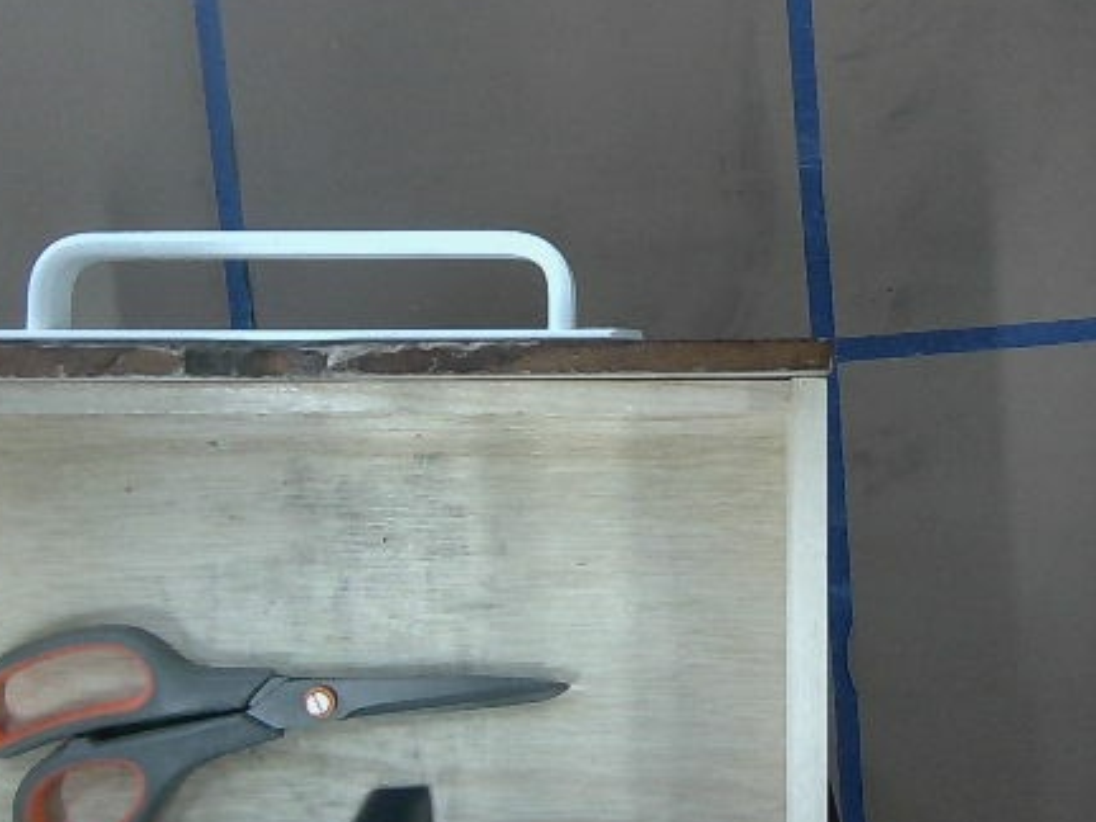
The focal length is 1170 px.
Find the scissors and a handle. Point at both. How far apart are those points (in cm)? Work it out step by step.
Scissors: at (143, 714), depth ≈ 38.1 cm
Handle: at (69, 683), depth ≈ 38.5 cm
Offset in the image plane ≈ 2.8 cm
Depth offset = 38.5 − 38.1 = 0.4 cm
Distance = √(offset in the image plane² + depth offset²) = √(2.8² + 0.4²) = 2.8 cm
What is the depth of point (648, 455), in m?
0.390
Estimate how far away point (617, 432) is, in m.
0.392
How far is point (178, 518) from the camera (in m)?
0.392
